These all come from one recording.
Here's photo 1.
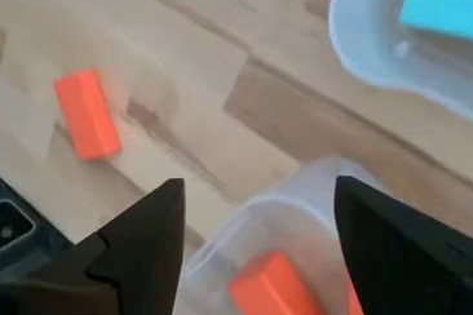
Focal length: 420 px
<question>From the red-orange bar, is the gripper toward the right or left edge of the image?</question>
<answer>Right</answer>
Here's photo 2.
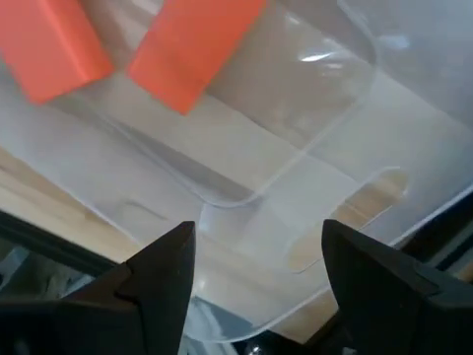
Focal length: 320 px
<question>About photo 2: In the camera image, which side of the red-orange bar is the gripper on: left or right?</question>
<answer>Right</answer>
